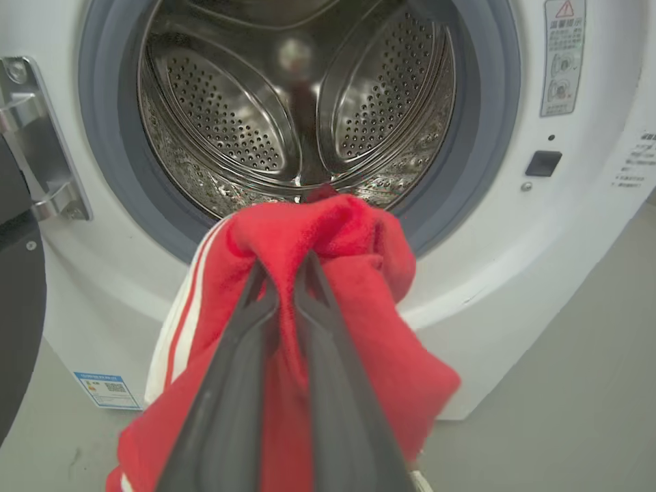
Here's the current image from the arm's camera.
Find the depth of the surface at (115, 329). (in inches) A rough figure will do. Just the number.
15
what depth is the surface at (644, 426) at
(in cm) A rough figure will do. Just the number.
63
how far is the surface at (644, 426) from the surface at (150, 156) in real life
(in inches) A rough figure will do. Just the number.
36
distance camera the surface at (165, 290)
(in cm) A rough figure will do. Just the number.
37
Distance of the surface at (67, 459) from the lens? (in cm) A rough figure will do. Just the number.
46
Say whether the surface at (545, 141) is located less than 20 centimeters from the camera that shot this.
no
